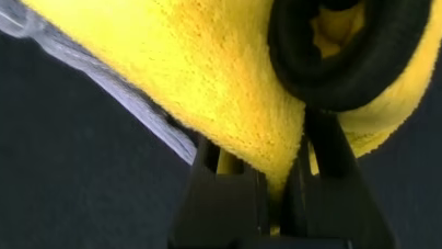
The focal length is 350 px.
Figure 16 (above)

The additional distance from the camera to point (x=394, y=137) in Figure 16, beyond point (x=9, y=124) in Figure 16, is 57 mm.
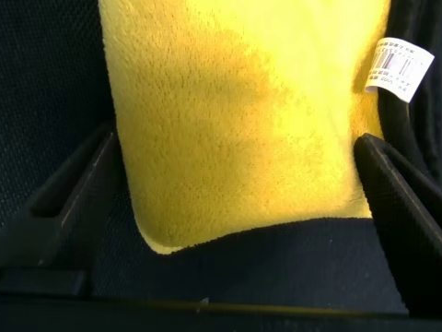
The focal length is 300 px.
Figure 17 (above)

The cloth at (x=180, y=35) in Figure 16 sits 78 mm from the camera.
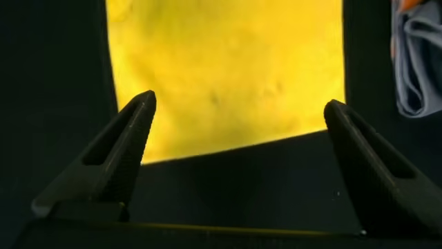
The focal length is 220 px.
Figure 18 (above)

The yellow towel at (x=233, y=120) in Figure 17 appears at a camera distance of 100 mm.
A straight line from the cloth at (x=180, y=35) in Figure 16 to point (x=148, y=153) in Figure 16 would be 119 mm long.
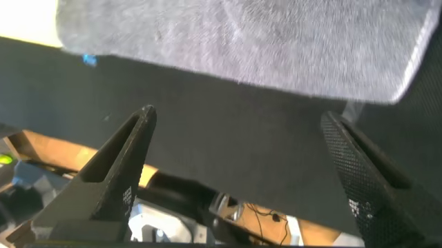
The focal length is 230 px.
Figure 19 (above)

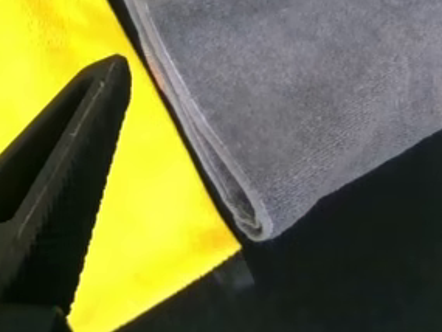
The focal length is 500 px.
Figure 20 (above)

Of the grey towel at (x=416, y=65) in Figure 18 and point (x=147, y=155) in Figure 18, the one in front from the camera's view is point (x=147, y=155) in Figure 18.
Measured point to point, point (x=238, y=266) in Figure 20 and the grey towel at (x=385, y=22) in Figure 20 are 172 mm apart.
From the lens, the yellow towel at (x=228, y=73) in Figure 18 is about 250 mm away.
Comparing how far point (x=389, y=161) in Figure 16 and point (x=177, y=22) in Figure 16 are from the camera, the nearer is point (x=177, y=22) in Figure 16.
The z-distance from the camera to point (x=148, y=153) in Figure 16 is 188 mm.
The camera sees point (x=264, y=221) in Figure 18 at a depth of 296 mm.
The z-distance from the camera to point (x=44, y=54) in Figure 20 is 254 mm.
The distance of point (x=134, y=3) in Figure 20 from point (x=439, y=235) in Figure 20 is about 237 mm.
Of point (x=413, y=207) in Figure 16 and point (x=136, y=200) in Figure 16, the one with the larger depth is point (x=413, y=207) in Figure 16.
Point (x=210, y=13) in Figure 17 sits 93 mm from the camera.
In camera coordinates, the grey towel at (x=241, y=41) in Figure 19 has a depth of 199 mm.
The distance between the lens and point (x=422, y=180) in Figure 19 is 213 mm.
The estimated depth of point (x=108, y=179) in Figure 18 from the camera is 73 mm.
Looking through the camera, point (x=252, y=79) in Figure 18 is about 259 mm away.
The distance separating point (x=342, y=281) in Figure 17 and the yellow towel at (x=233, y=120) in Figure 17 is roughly 164 mm.
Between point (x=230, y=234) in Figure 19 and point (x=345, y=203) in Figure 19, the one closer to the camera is point (x=345, y=203) in Figure 19.
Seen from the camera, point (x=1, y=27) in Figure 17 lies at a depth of 93 mm.
